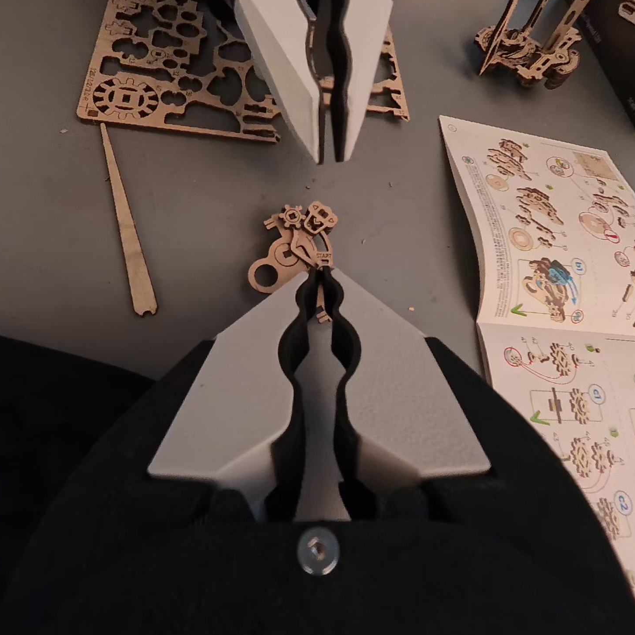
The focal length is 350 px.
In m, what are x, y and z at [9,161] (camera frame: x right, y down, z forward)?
(-0.139, -0.071, 0.161)

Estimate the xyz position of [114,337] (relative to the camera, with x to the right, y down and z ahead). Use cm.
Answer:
(-8.2, 0.8, 14.5)

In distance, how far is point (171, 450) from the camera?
70mm

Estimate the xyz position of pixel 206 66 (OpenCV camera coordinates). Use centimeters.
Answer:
(-6.6, -15.0, 20.7)

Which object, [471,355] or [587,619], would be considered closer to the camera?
[587,619]

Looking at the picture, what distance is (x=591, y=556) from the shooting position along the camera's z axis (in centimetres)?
5.4

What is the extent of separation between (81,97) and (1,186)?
0.060 metres

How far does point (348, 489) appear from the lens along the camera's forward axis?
0.142 metres

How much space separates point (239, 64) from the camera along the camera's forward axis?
0.207 meters

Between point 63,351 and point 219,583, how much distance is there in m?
0.126

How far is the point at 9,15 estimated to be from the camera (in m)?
0.189

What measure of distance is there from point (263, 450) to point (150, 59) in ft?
0.744

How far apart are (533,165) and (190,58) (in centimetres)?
22.8

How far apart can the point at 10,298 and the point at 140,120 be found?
105mm

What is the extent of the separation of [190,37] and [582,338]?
291 millimetres

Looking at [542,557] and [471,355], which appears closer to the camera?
[542,557]

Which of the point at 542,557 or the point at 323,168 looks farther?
the point at 323,168

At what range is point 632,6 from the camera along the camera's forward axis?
0.917ft

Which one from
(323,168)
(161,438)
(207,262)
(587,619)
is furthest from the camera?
(323,168)

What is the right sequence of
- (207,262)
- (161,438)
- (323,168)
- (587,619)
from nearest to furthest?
(587,619) → (161,438) → (207,262) → (323,168)

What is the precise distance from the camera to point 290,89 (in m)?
0.141

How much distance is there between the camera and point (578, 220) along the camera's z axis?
208 millimetres

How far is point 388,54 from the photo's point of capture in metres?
0.240
